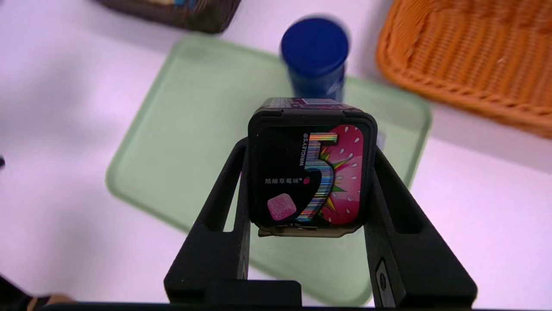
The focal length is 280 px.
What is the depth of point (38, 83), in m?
0.478
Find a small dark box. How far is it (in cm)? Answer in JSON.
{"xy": [312, 170], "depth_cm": 10.0}
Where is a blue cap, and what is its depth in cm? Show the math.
Position in the image: (315, 55)
Edges: (282, 55), (347, 39)
Apparent size = sqrt((347 - 282)^2 + (55 - 39)^2) = 67 px
Actual size ≈ 4.6 cm
Depth = focal length * actual size / apparent size = 280 * 4.6 / 67 = 19.2 cm
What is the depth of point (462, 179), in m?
0.318
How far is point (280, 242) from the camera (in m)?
0.336
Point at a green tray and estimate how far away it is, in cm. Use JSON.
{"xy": [189, 129], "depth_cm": 39.8}
